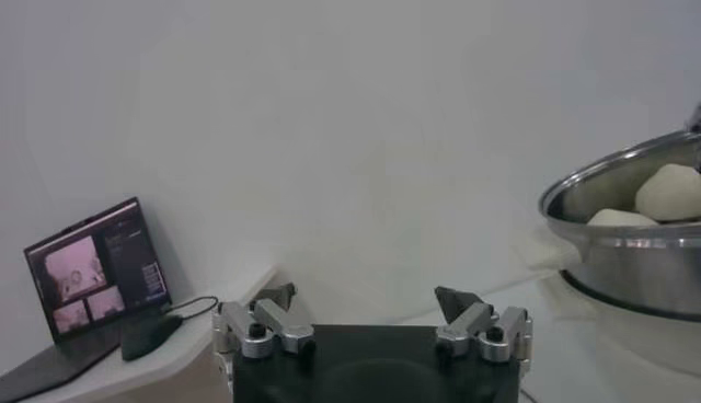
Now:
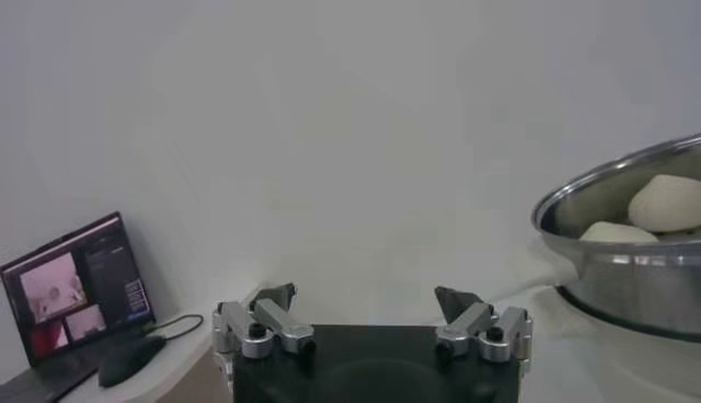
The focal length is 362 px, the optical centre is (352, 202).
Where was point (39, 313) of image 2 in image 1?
[62, 294]
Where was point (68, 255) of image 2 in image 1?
[89, 238]
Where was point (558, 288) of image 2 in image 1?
[561, 272]
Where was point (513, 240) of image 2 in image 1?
[521, 229]
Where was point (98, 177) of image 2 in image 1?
[116, 164]
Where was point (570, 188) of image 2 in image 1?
[578, 177]
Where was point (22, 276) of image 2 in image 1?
[46, 258]
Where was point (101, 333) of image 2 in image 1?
[120, 313]
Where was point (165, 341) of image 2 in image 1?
[182, 320]
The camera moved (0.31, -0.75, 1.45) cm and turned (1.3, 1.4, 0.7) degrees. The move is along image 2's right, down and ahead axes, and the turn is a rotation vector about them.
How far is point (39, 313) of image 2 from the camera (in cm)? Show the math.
In image 1: (62, 294)
Lens distortion: small
Without the rotation = (62, 294) rotated by (-1.3, -1.4, -0.7) degrees = (47, 308)
Shift in x = 47 − 39 = 8 px, too small to triangulate
Depth by eye ≈ 83.3 cm
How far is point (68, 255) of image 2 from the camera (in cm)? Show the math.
In image 1: (89, 238)
Lens distortion: small
Without the rotation = (89, 238) rotated by (-1.3, -1.4, -0.7) degrees = (75, 250)
Shift in x = 75 − 68 = 7 px, too small to triangulate
Depth by eye ≈ 80.7 cm
